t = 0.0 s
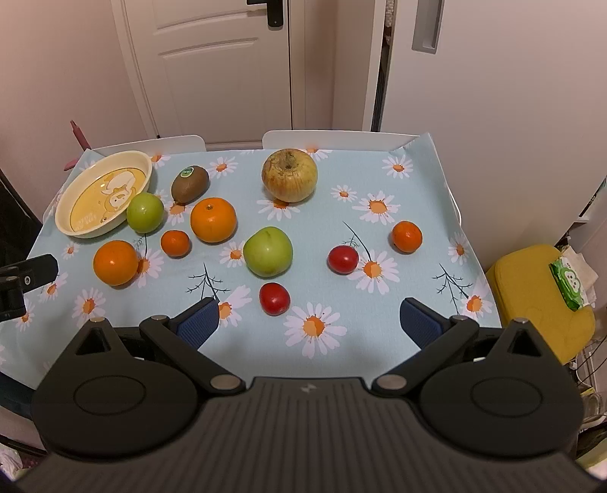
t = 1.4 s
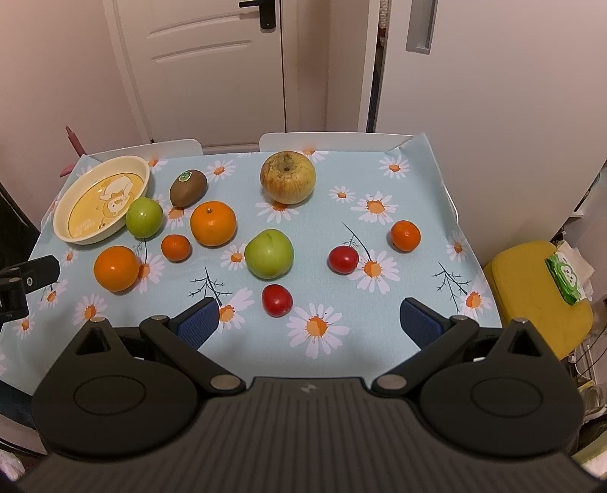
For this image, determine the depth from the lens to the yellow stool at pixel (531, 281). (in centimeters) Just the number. 64.9
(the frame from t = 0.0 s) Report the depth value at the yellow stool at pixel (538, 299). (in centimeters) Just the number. 60.5
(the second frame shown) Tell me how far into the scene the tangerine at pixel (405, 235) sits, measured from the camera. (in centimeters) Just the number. 31.9
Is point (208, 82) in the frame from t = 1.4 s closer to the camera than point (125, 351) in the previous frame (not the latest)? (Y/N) N
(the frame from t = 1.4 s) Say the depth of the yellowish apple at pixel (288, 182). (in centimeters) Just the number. 34.5
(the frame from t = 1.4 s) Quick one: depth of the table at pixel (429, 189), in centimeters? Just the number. 38.6
